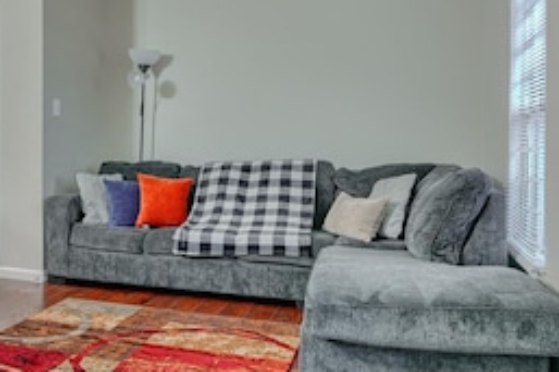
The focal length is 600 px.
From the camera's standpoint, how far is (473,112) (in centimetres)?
459

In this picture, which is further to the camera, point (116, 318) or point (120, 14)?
point (120, 14)

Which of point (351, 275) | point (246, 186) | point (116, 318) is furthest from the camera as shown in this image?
point (246, 186)

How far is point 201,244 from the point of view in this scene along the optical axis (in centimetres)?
390

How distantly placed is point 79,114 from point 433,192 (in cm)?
262

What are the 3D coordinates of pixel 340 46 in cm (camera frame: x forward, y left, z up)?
(467, -42, 105)

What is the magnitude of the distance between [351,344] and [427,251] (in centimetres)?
80

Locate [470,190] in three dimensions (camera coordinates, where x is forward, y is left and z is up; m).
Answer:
(3.07, -0.83, -0.01)

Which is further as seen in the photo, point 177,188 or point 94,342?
point 177,188

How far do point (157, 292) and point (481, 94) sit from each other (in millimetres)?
2548

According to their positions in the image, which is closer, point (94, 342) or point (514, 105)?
point (94, 342)

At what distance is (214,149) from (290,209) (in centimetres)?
101

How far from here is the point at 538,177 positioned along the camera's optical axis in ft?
9.71

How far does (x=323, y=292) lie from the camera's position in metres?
2.46

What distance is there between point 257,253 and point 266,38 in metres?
1.79

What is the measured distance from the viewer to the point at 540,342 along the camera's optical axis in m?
2.33

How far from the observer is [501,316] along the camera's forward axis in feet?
7.68

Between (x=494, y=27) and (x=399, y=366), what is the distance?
7.53ft

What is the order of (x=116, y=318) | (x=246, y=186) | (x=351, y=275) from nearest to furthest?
1. (x=351, y=275)
2. (x=116, y=318)
3. (x=246, y=186)

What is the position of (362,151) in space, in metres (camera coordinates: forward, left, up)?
(4.71, -0.56, 0.27)

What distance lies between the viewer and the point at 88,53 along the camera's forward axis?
453 centimetres

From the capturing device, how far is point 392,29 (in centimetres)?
462

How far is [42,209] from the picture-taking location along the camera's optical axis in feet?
13.3
